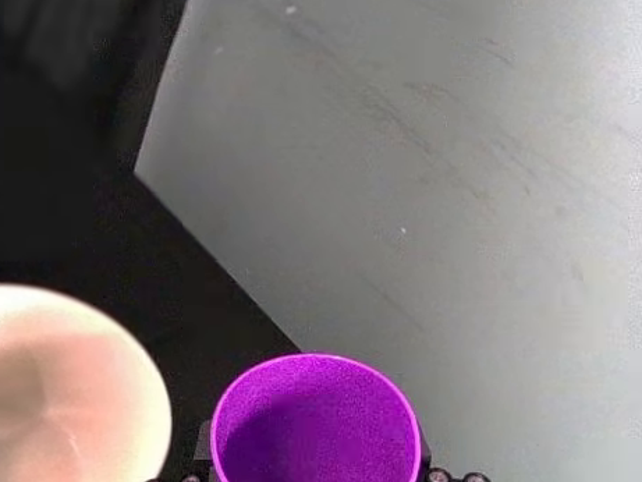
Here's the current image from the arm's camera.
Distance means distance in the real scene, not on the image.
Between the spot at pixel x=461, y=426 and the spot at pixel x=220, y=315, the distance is 43.4 cm.
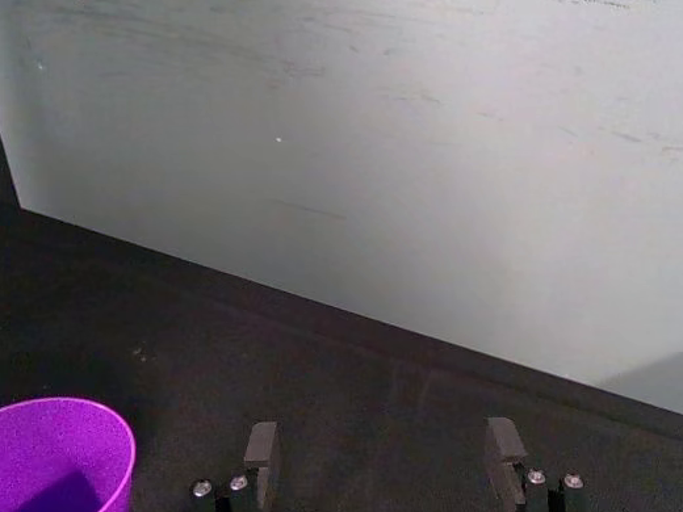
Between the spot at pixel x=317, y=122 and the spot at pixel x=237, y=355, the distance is 41.3 cm.
